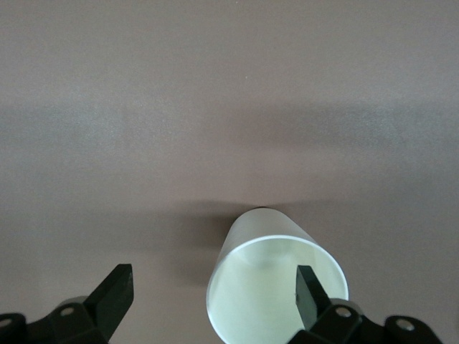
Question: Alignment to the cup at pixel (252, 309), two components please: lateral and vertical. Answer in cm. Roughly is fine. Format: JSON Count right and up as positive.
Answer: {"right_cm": 2, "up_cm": -3}

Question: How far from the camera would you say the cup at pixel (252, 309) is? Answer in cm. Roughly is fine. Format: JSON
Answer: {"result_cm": 19}

